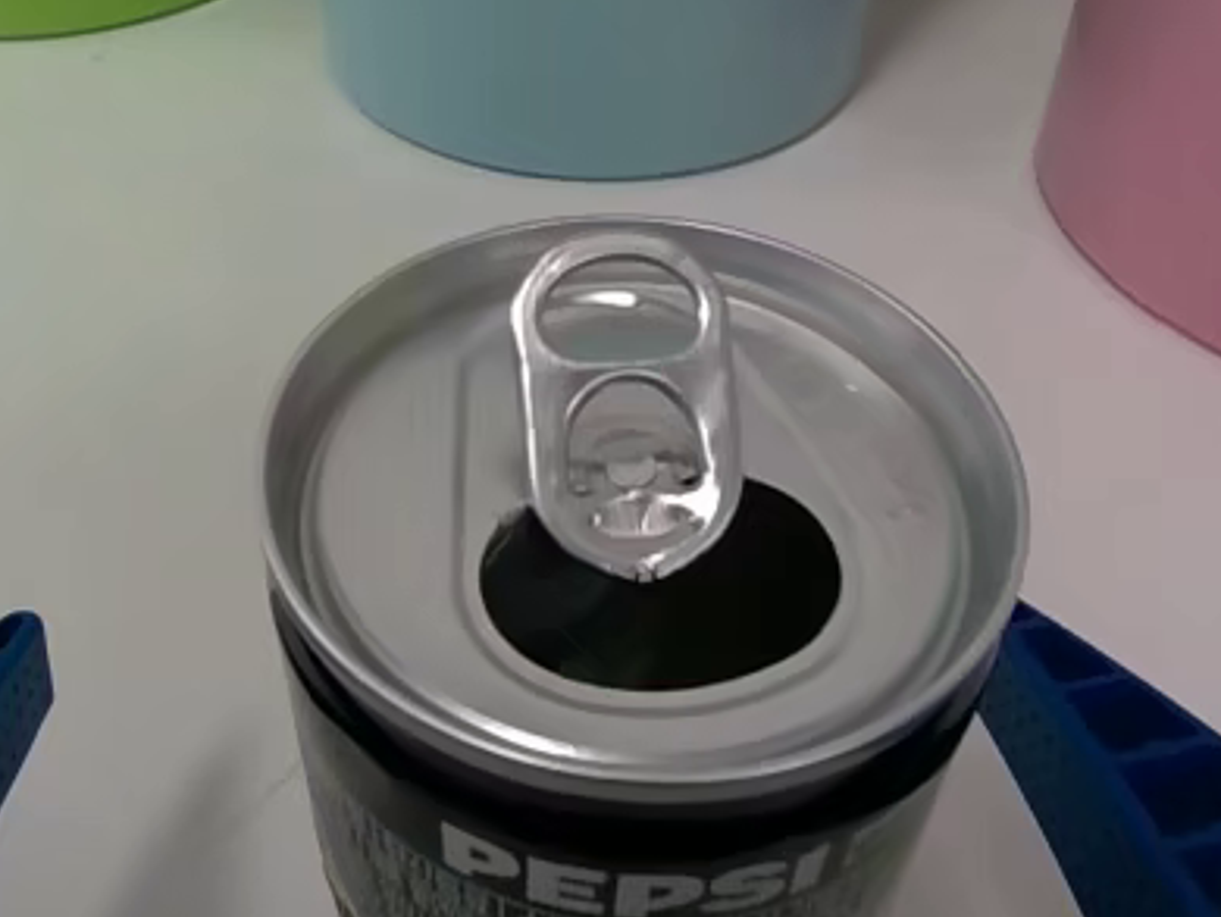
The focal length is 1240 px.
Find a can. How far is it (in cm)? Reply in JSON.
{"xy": [621, 665], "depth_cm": 7.4}
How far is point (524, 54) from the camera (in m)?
0.281
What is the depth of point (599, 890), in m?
0.072
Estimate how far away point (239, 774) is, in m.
0.176
